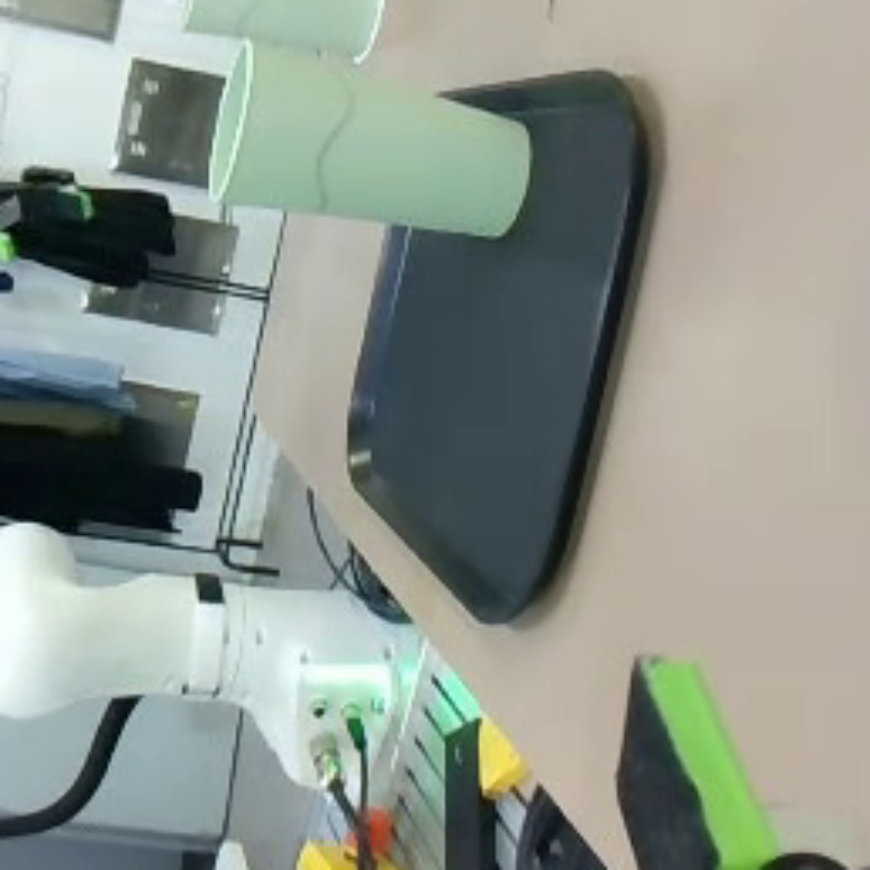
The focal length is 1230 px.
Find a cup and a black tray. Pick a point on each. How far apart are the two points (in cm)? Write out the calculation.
Cup: at (318, 136), depth ≈ 59.6 cm
Black tray: at (490, 345), depth ≈ 64.0 cm
Difference across the image ≈ 13.8 cm
Depth difference = 64.0 - 59.6 = 4.4 cm
Total distance = √(difference across the image² + depth difference²) = √(13.8² + 4.4²) = 14.5 cm
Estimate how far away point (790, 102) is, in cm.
41.0
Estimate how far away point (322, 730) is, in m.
1.05
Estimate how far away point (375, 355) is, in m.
0.83
